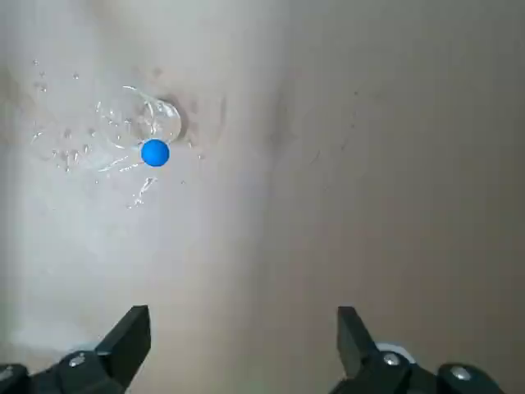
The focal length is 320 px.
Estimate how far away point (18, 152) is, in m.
0.634
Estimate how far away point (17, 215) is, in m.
0.655
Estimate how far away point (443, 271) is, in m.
0.571
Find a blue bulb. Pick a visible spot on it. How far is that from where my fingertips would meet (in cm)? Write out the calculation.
Where the fingertips would meet: at (246, 309), depth ≈ 15.6 cm
Blue bulb: at (156, 151), depth ≈ 39.6 cm
Forward = object depth - fingertip depth = 39.6 - 15.6 = 24.0 cm
Right of the fingertips ≈ -12.5 cm
Down from the fingertips ≈ -11.3 cm
Total distance = sqrt(forward^2 + right^2 + down^2) = sqrt(24.0^2 + (-12.5)^2 + (-11.3)^2) = 29.3 cm
